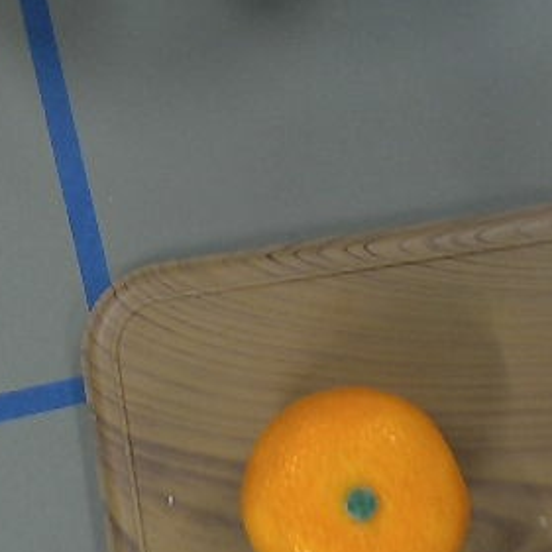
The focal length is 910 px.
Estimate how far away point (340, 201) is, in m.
0.336
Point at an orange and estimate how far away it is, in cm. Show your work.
Pixel: (356, 503)
Endpoints: (254, 551), (451, 453)
Apparent size = √((451 − 254)² + (551 − 453)²) = 220 px
Physical size ≈ 6.7 cm
Distance from the camera = focal length × physical size / apparent size = 910 × 6.7 / 220 = 27.7 cm
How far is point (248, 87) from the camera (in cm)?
33.8
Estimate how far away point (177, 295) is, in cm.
32.6
